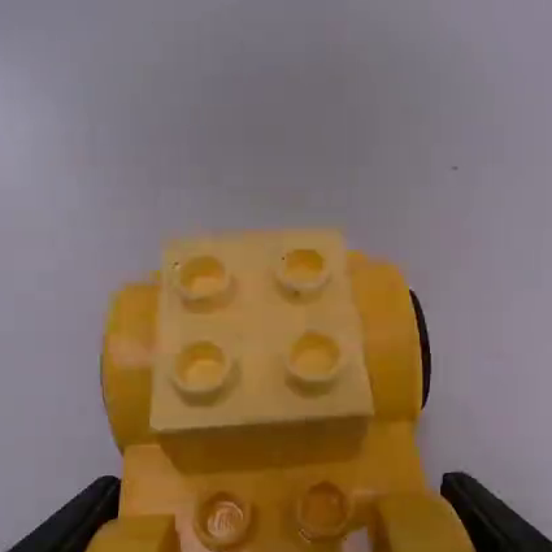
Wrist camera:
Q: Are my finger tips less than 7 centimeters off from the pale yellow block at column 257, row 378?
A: yes
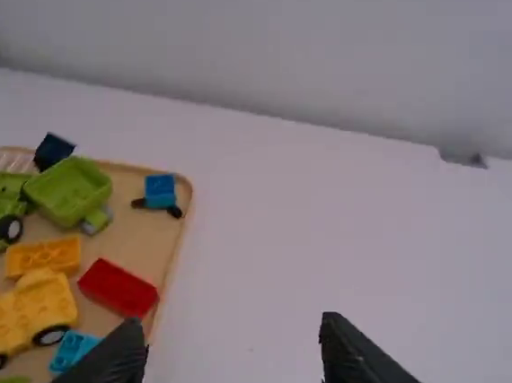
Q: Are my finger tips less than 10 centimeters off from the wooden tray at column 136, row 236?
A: no
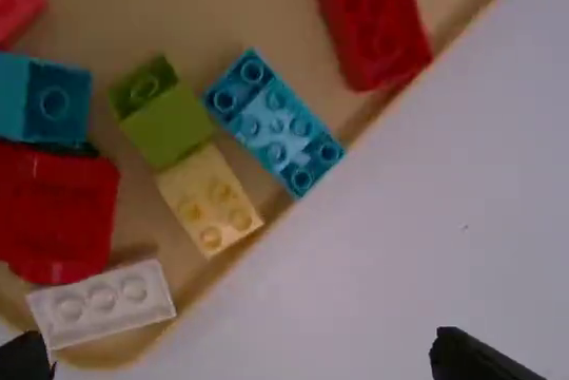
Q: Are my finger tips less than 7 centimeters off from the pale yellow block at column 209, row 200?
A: no
